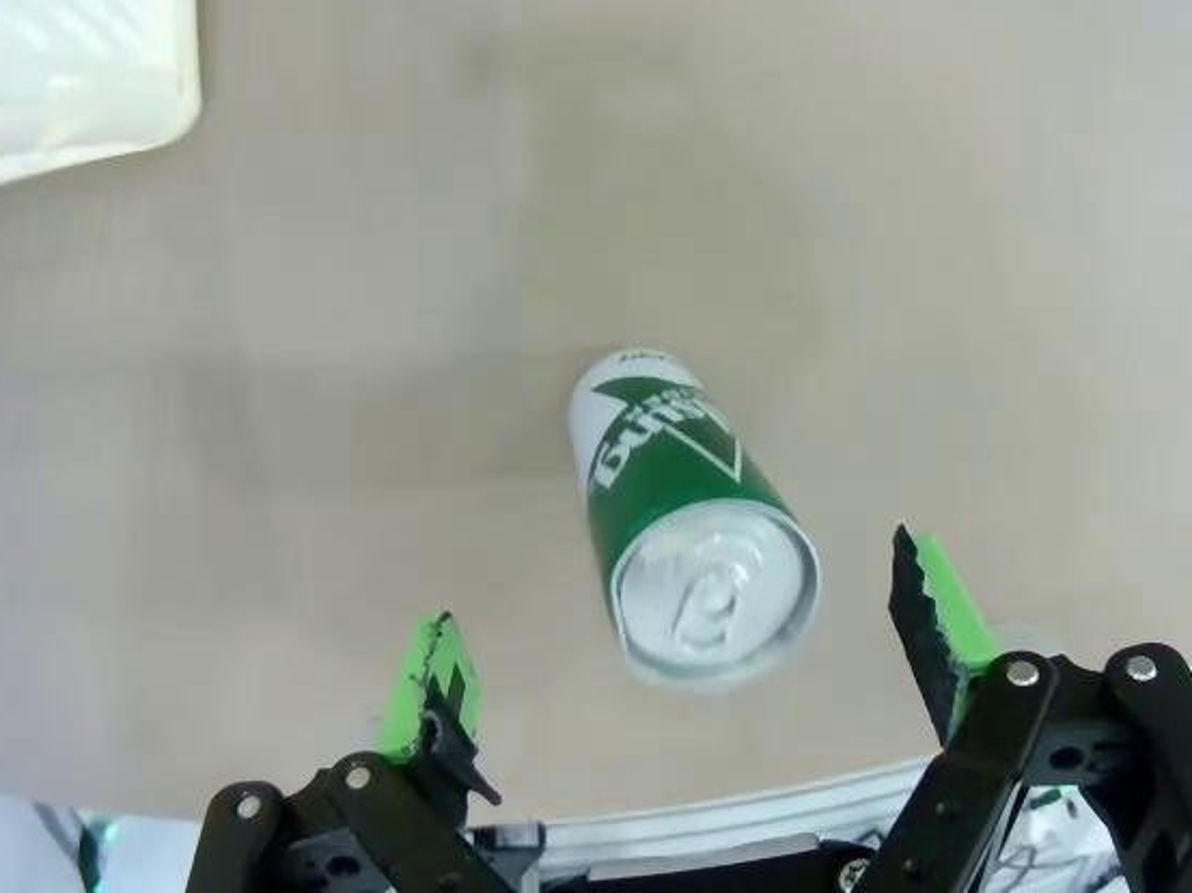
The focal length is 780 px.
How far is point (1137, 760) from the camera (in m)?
0.08
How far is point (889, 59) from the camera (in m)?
0.27
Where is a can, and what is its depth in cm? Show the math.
Pixel: (708, 564)
Opposite edges: (591, 538), (778, 493)
Size in pixels = √((778 - 591)² + (538 - 493)²) = 192 px
Real size ≈ 4.7 cm
Depth = focal length × real size / size in pixels = 780 × 4.7 / 192 = 19.1 cm
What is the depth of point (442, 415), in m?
0.29
